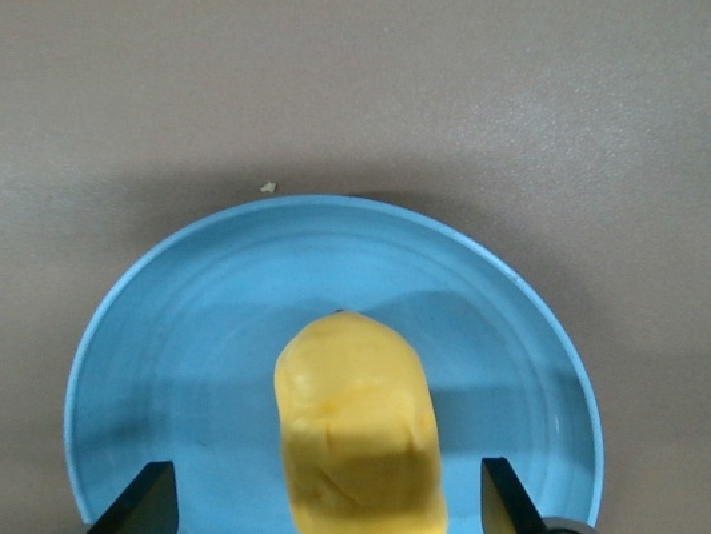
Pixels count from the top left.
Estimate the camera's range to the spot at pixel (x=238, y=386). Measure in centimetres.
20.4
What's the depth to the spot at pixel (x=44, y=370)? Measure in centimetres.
22.1
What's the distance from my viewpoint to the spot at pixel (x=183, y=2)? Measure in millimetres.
190
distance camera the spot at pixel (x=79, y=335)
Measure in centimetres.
21.7
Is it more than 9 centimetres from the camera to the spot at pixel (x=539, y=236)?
Yes
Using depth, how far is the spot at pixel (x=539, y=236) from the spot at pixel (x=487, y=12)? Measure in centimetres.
8.0
